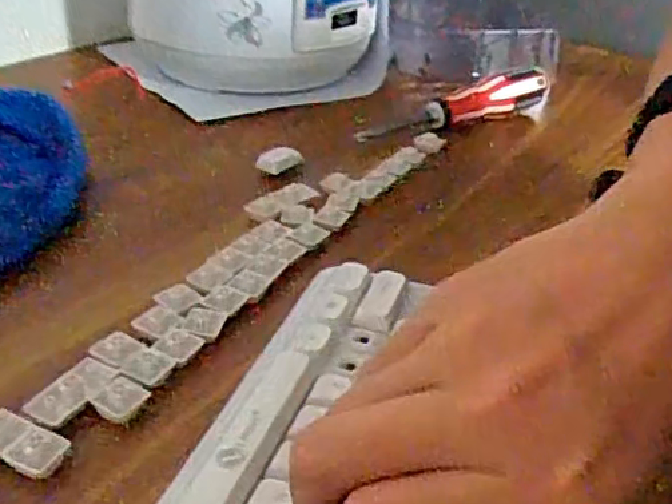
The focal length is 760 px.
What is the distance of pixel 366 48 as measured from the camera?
0.632 metres

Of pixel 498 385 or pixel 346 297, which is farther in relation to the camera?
pixel 346 297

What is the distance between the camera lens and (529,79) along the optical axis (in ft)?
1.967

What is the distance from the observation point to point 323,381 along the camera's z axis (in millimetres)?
303

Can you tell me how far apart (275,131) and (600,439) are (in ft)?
1.282

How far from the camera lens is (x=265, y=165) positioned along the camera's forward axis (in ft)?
1.609

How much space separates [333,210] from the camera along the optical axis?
44.5cm

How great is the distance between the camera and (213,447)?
270 mm

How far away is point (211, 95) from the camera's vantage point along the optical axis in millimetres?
620

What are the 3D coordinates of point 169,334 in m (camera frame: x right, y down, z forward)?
(-0.073, 0.036, 0.331)

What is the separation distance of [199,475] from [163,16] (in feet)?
1.382

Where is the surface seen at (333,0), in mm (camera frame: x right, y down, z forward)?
(-2, -192, 578)

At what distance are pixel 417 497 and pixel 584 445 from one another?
4.3cm

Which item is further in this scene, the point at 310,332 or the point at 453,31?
the point at 453,31

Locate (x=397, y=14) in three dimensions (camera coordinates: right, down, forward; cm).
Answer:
(6.4, -24.9, 79.4)

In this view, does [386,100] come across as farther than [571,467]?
Yes

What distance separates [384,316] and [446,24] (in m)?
0.579

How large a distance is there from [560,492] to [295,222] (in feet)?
0.865

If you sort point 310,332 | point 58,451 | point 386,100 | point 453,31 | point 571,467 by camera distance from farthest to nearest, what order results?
point 453,31 > point 386,100 > point 310,332 > point 58,451 > point 571,467

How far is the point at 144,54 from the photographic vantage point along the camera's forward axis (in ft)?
2.083

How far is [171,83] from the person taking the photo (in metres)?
0.626

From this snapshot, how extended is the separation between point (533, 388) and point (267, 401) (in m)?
0.123

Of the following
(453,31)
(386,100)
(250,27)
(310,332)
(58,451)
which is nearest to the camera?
(58,451)
